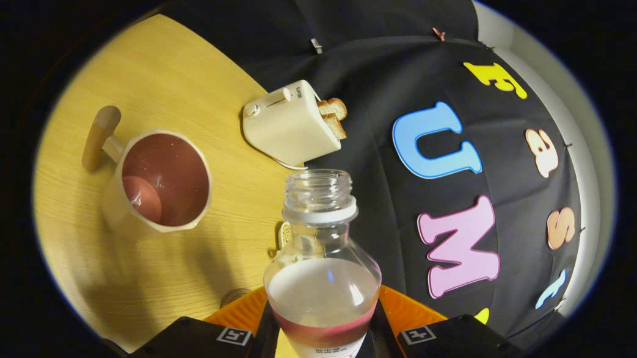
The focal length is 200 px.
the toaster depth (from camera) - 37.3 cm
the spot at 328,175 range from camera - 8.7 cm
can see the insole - 0
